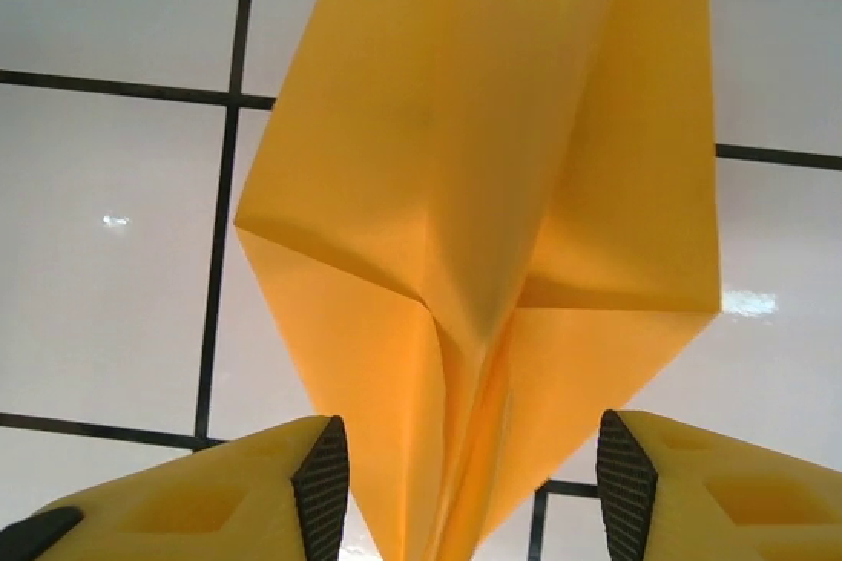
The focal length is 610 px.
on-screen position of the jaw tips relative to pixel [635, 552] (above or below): Above.
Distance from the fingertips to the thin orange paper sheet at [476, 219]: 0.069 metres.
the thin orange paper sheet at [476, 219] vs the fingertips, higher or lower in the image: Higher.
